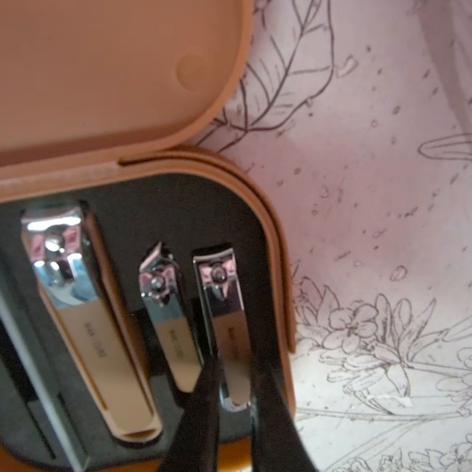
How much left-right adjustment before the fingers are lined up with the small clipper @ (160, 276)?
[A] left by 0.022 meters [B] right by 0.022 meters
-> A
